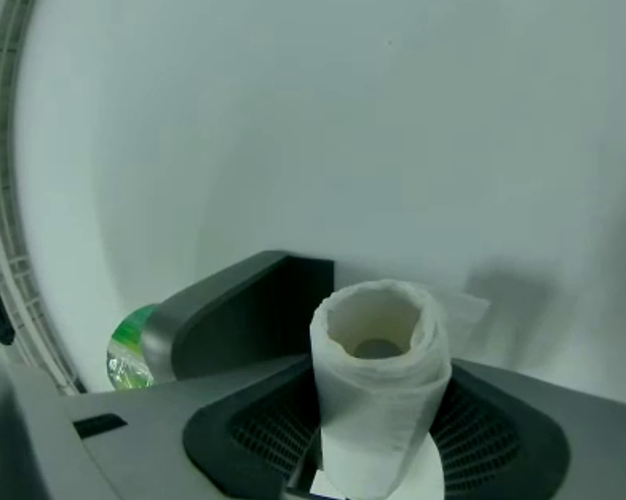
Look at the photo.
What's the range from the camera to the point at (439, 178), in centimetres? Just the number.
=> 10.4
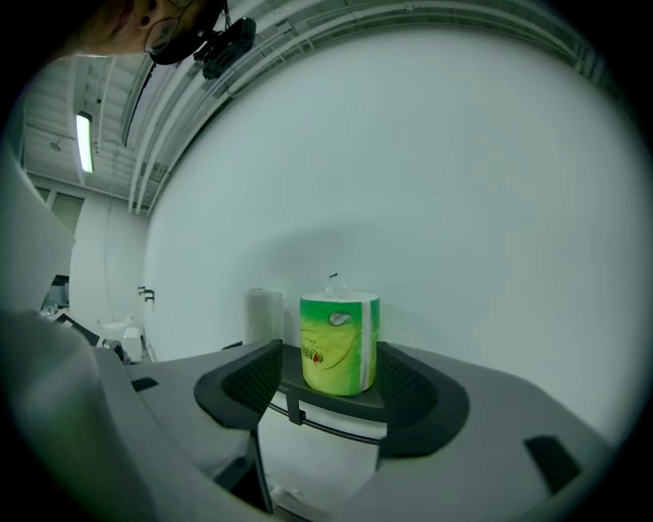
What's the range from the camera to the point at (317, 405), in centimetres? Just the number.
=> 12.6
